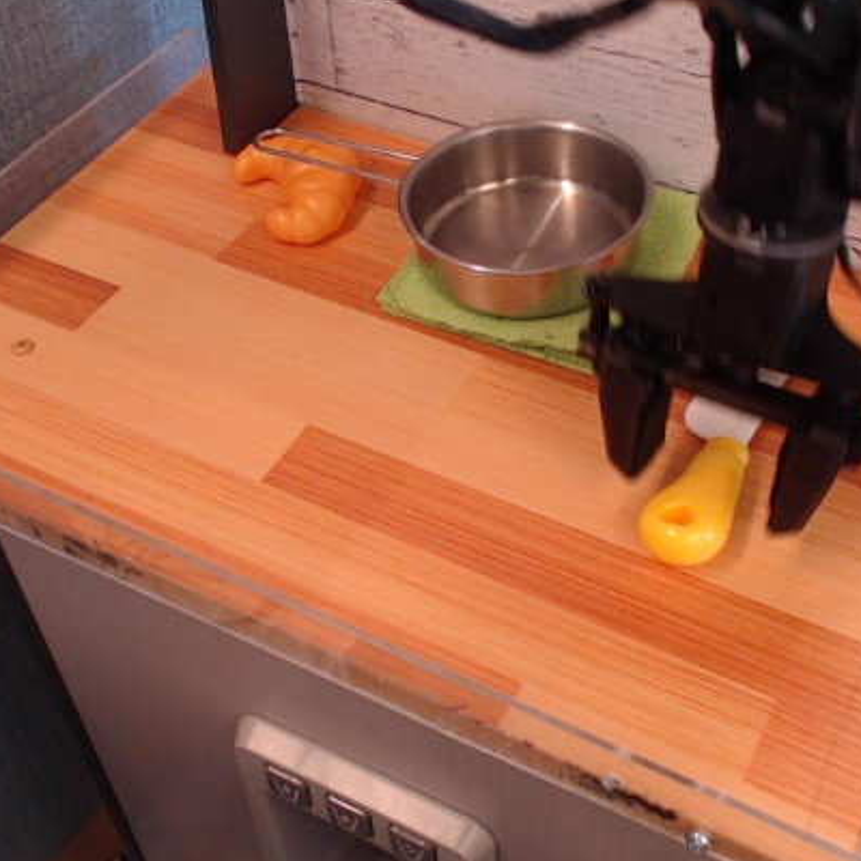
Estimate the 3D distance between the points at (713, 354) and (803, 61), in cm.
8.6
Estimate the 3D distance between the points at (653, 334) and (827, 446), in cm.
6.4
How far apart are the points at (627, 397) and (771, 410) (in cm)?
4.4
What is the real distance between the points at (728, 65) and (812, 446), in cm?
11.3
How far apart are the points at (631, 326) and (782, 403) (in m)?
0.051
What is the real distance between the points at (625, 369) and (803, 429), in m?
0.056
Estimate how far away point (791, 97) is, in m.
0.331
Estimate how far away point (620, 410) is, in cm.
41.2
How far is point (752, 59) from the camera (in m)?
0.346
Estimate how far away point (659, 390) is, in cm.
42.3
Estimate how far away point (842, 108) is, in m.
0.328
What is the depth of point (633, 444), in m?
0.420
